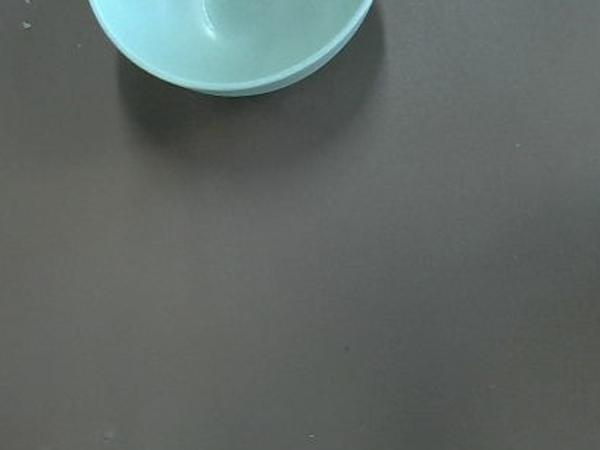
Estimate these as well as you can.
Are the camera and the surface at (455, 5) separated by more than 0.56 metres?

no

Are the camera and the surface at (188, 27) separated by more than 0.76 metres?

no

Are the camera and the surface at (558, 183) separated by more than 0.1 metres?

yes

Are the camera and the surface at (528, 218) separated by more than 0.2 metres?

yes

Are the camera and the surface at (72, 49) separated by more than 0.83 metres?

no

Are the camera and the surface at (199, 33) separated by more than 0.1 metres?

yes

